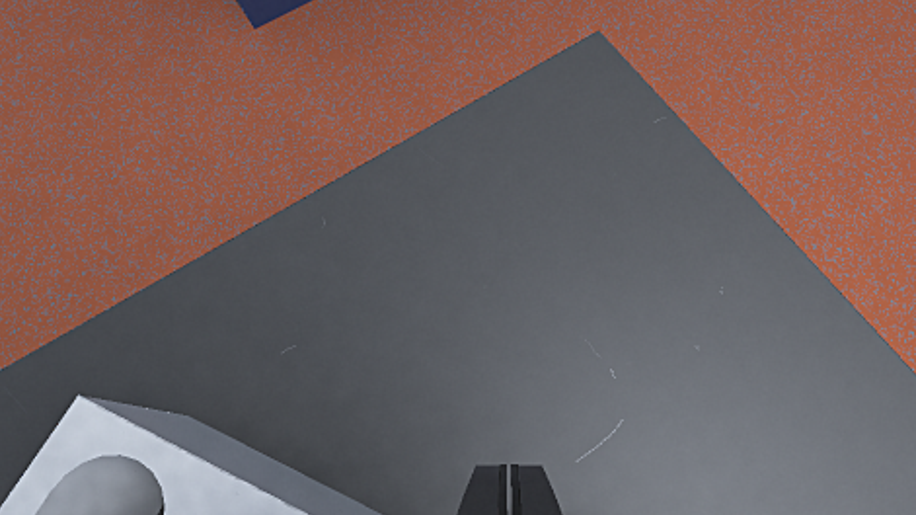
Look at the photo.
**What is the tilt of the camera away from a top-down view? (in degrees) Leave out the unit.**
22

